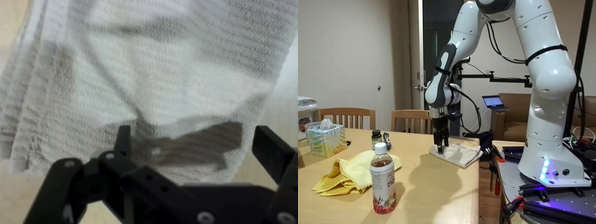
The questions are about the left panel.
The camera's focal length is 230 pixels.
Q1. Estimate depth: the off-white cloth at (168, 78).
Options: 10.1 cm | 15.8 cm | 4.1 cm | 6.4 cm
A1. 15.8 cm

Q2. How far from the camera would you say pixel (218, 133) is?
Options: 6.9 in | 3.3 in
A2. 6.9 in

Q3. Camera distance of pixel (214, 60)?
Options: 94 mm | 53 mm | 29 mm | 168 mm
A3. 168 mm

